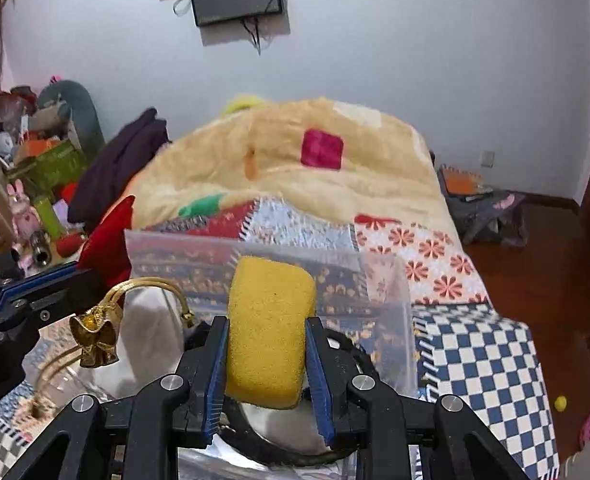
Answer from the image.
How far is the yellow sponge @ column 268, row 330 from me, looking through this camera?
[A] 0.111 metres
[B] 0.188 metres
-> A
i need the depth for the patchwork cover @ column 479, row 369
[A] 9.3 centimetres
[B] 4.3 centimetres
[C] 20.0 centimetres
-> C
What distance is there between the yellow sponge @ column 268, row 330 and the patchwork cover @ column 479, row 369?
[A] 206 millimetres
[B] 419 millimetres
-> A
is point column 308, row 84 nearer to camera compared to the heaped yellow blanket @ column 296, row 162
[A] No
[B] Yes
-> A
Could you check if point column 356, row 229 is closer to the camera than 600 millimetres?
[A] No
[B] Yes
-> B
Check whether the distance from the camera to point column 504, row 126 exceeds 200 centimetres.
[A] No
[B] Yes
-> A
